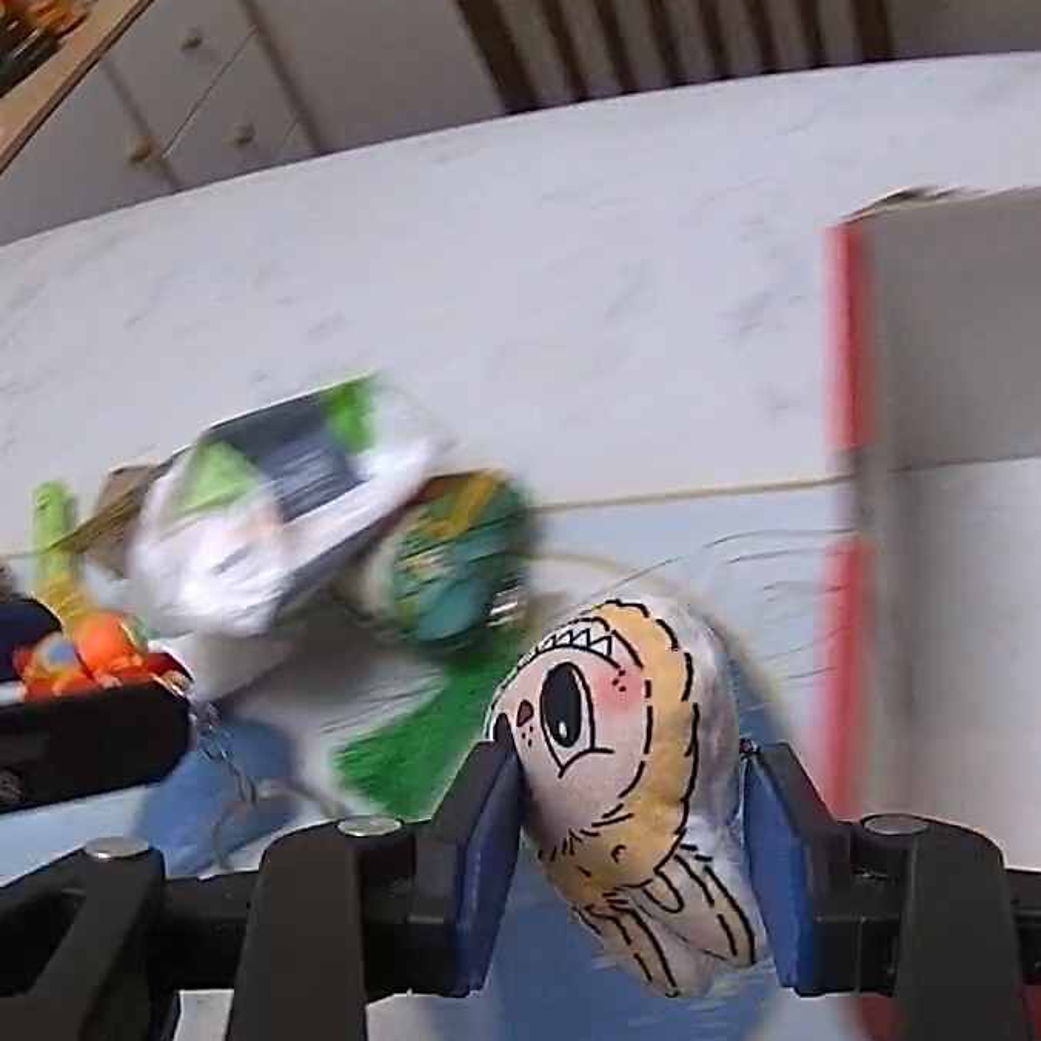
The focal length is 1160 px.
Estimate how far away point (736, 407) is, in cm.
44.5
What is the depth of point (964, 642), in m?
0.346
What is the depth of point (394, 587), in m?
0.378
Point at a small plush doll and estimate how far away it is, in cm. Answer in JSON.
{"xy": [619, 710], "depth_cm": 13.4}
